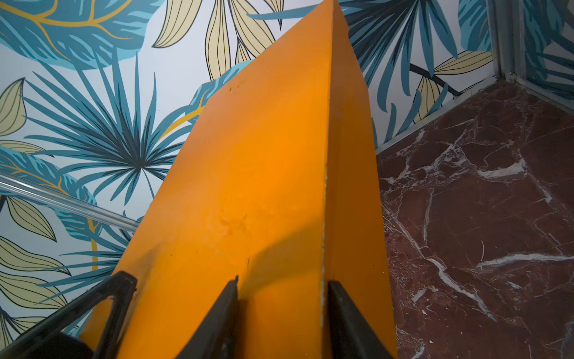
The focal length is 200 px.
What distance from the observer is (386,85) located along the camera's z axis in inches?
20.07

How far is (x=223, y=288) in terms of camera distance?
3.53 inches

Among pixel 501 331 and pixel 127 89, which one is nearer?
pixel 501 331

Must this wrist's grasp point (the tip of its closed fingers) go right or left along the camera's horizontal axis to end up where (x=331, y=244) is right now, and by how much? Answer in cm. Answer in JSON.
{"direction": "right", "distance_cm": 2.1}

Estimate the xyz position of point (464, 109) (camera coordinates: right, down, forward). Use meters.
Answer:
(0.444, -0.152, 0.489)

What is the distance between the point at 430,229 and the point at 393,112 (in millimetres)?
303

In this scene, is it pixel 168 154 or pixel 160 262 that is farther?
pixel 168 154

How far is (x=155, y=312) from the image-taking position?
129mm

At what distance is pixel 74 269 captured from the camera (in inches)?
25.46

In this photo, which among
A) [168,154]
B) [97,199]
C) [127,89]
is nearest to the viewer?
[127,89]

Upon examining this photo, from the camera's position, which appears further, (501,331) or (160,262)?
(501,331)

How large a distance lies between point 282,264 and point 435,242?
0.46 m

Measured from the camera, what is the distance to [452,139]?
47.6cm

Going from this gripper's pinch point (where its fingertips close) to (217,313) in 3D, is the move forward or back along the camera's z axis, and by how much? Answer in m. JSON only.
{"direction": "back", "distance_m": 0.021}

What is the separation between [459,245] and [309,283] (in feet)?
1.49

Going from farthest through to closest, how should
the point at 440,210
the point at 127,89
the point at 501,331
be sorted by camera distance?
the point at 127,89, the point at 440,210, the point at 501,331

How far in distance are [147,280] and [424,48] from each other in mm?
630

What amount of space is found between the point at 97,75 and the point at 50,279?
0.58m

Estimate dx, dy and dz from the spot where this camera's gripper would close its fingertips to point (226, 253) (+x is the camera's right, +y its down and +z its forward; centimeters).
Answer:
(-3.1, -1.1, 1.6)

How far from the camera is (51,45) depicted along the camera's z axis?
16.53 inches

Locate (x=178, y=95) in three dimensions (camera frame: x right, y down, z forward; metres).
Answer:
(-0.258, -0.189, 0.505)

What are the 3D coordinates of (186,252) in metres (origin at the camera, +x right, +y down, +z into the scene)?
(-0.066, 0.049, 0.140)

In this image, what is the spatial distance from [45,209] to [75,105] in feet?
1.33

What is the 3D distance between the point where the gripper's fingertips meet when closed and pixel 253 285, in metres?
0.02

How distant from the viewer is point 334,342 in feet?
0.25

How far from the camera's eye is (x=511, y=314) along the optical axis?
0.30 m

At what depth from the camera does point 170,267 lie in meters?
0.14
